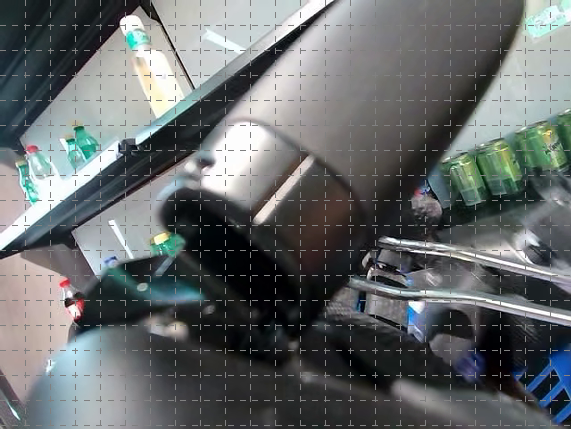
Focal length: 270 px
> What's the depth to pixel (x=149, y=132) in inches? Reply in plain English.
19.3 in or so.
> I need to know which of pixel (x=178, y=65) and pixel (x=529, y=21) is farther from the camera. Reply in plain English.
Pixel (x=178, y=65), it's more distant.
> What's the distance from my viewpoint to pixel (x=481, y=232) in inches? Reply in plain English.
Roughly 16.6 in from the viewpoint.
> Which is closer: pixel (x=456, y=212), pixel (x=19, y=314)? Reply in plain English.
Going with pixel (x=456, y=212).
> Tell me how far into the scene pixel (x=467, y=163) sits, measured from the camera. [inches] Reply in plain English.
The depth is 20.3 in.
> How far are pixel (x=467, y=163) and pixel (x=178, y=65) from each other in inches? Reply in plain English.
Roughly 28.2 in in a straight line.
